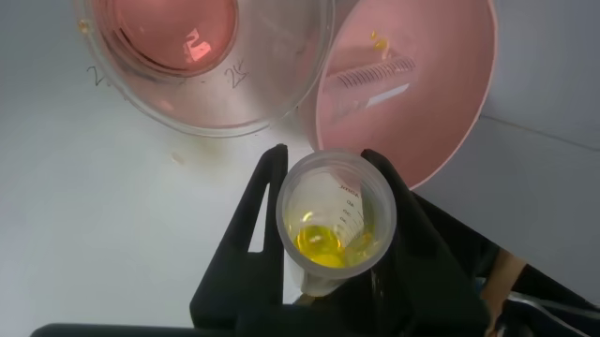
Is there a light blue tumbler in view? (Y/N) N
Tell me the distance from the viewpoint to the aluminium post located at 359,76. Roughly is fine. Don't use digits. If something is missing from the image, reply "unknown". unknown
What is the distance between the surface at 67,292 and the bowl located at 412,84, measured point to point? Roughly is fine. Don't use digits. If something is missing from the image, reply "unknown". Thirty-one centimetres
